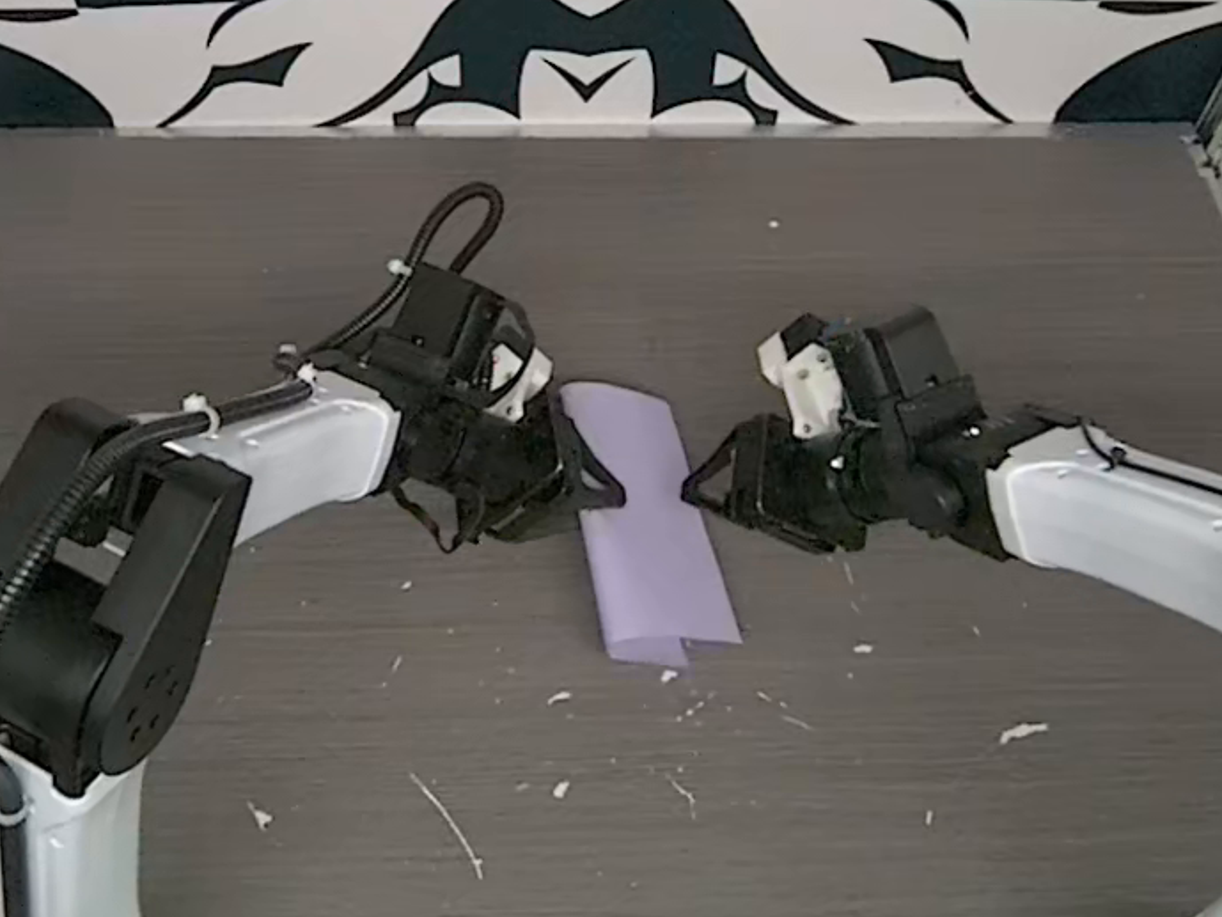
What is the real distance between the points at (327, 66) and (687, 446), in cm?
49.8
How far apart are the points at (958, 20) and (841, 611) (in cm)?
55.4
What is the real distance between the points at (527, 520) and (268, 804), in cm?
24.3
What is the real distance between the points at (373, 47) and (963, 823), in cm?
78.1
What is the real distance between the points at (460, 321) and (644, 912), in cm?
37.8
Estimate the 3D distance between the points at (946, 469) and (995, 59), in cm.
64.4
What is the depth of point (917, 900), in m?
0.826
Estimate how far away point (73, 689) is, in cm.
50.4
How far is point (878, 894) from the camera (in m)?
0.826
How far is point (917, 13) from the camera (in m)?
1.194
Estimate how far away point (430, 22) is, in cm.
119.6
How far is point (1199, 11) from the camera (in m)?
1.195
